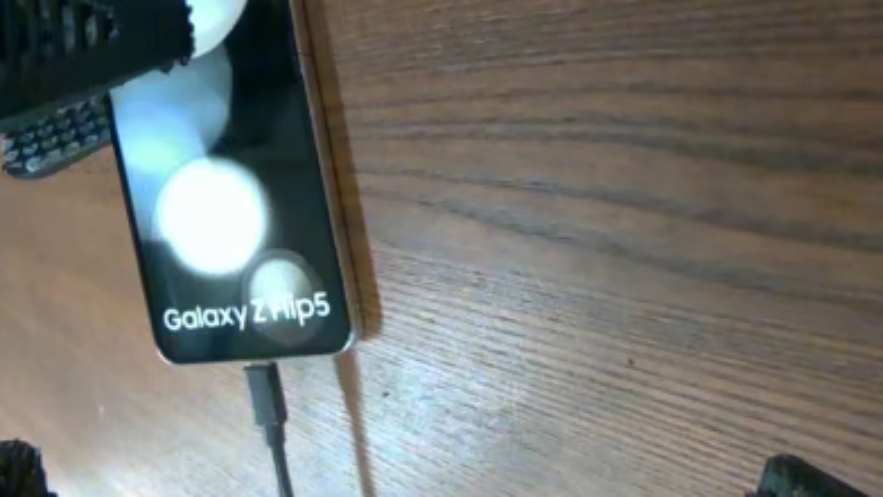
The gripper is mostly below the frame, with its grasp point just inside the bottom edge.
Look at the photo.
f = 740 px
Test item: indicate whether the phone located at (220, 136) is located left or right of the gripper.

left

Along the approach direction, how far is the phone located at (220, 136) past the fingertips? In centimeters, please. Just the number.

13.7

